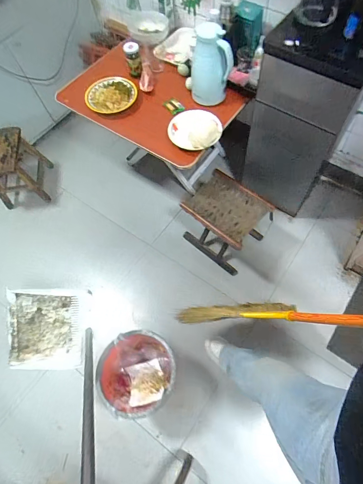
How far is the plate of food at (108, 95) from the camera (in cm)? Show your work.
Endpoints: (84, 95), (137, 95)
Real span ~ 20.8 cm
Apparent span = 137 - 84 = 53 px
Focal length ~ 290 px
Depth = focal length * real span / apparent span = 290 * 20.8 / 53 = 113.8 cm
